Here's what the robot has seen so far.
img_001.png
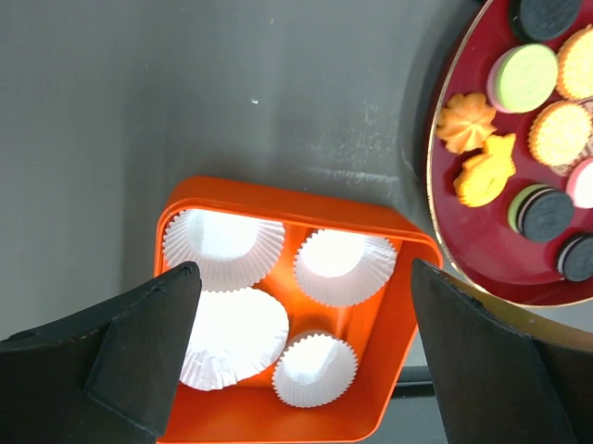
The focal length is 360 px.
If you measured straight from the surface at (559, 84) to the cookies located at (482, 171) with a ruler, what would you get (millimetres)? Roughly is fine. 84 mm
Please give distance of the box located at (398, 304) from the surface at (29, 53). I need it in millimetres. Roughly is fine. 296 mm
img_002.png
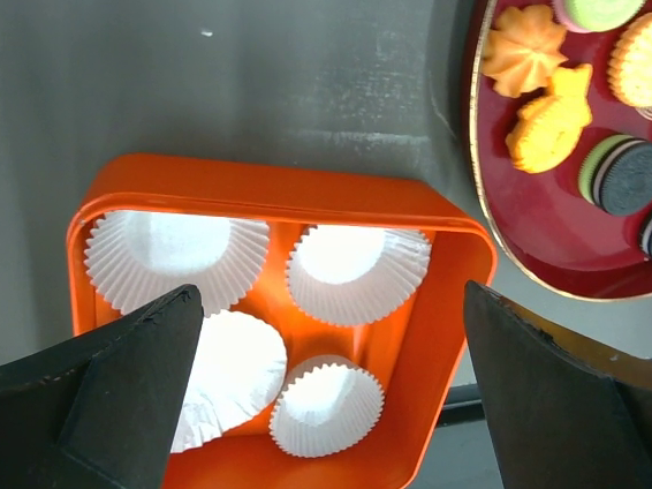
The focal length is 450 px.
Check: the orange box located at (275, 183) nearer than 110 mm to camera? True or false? false
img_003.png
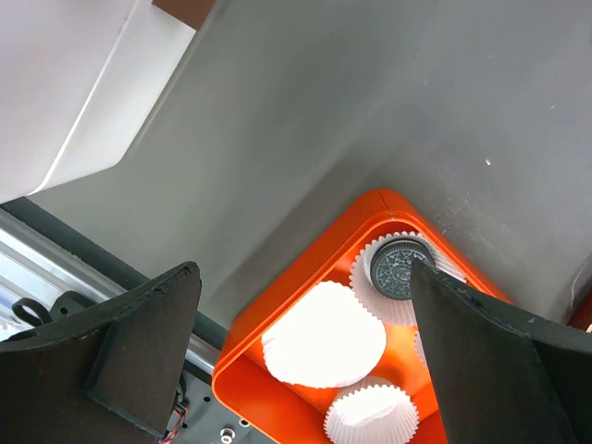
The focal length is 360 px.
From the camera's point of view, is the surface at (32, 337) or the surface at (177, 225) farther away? the surface at (177, 225)
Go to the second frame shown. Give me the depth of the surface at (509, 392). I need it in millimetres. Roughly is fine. 110 mm
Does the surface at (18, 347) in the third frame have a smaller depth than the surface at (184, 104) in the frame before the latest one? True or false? true
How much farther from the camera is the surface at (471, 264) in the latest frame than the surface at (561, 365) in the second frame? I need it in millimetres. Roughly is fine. 168 mm
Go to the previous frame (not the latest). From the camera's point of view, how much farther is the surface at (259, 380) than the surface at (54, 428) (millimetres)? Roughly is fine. 193 mm
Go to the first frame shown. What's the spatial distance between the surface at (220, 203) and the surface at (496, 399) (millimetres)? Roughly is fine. 160 mm
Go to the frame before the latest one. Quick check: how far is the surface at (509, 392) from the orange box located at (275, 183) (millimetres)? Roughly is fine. 129 mm
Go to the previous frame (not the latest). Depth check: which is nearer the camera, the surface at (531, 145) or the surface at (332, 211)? the surface at (332, 211)
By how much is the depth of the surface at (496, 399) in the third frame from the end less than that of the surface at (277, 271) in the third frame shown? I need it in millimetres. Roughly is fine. 197 mm
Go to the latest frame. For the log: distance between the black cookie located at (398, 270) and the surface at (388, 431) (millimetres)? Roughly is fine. 147 mm
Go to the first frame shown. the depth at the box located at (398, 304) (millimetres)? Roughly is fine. 287 mm
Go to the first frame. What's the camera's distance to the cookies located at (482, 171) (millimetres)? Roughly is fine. 266 mm
